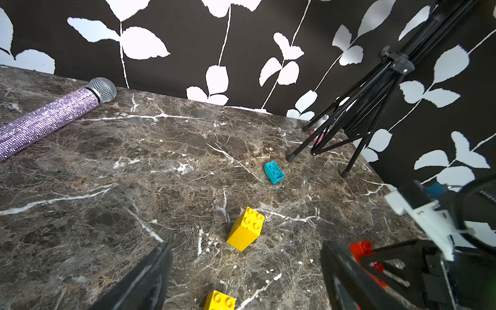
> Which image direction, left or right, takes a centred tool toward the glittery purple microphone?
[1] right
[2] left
[2] left
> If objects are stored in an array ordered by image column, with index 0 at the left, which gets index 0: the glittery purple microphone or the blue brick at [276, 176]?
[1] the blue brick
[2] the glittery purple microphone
[2] the glittery purple microphone
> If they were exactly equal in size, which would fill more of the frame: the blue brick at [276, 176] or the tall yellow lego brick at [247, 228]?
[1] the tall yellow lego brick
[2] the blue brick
[1] the tall yellow lego brick
